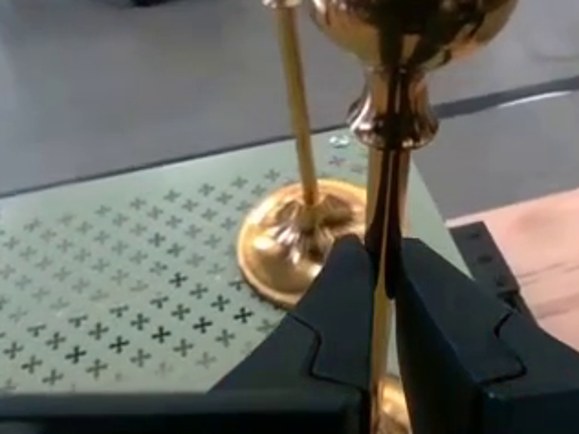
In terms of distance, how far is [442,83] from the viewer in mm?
1972

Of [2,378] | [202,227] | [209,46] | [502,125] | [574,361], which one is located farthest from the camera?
[209,46]

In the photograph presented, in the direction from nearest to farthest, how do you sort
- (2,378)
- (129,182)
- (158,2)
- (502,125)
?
1. (2,378)
2. (129,182)
3. (502,125)
4. (158,2)

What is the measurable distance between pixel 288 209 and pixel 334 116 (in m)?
1.66

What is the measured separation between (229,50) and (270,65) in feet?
0.63

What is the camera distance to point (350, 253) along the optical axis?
0.10 meters

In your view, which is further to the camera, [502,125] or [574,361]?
[502,125]

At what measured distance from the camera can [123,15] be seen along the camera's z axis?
2.46 meters

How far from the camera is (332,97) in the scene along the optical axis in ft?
6.39

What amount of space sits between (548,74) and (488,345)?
2134mm

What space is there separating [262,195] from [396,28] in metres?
0.21

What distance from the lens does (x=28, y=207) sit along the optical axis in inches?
11.48

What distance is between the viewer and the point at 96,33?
2381 millimetres

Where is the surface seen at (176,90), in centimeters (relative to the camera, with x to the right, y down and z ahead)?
(-38.6, -44.1, 207.4)

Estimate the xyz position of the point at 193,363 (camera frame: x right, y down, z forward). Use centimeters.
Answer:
(-3.5, 5.4, 23.0)

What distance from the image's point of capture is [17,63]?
2.28 m

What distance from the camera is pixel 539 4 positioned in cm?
224.7

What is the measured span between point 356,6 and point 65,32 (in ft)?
8.54

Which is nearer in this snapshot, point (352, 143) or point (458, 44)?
point (458, 44)

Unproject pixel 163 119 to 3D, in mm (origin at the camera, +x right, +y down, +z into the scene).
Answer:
(-405, -321, 1969)

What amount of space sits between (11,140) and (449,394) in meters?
2.13

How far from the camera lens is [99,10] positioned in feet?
8.22

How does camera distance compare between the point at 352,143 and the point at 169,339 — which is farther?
the point at 352,143
